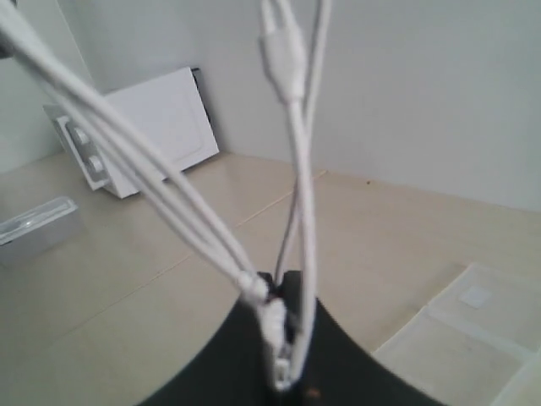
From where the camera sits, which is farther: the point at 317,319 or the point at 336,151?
the point at 336,151

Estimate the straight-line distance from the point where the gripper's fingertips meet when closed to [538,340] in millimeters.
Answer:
392

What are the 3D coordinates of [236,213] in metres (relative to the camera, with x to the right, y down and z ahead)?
(-0.064, 0.053, 0.820)

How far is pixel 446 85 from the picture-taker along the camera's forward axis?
58.6 centimetres

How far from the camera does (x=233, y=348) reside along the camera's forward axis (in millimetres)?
79

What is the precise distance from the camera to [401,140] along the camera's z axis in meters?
0.696

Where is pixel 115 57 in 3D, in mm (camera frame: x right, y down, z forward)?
(-572, -481, 1568)

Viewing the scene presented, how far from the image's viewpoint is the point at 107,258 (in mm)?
798

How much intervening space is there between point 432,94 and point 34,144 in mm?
1792

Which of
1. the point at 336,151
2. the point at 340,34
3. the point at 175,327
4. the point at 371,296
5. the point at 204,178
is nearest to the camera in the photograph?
the point at 371,296

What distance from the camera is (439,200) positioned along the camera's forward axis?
2.186 feet

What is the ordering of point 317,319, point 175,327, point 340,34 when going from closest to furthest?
point 317,319
point 175,327
point 340,34

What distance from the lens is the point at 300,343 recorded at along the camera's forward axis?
80 millimetres

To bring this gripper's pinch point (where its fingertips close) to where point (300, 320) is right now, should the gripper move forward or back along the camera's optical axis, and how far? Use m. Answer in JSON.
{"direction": "back", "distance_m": 0.032}

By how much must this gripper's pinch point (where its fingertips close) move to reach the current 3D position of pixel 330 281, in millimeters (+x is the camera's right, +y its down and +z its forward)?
(81, 93, 439)

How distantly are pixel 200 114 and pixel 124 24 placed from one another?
0.484 metres

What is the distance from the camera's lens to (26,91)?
181.2cm

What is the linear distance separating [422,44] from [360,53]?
0.114 meters

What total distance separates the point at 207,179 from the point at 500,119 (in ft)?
2.207

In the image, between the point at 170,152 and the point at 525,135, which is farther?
the point at 170,152

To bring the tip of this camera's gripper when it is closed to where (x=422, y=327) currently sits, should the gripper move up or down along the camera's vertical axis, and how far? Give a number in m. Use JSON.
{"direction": "down", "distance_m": 0.117}

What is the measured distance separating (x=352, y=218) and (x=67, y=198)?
69.8cm

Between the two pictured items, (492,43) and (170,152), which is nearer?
(492,43)

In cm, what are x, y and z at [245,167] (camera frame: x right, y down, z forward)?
(-5.8, -4.9, 104.5)

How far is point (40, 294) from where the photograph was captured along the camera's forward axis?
0.744 m

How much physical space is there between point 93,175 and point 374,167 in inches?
27.55

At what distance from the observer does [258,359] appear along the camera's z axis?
2.99 inches
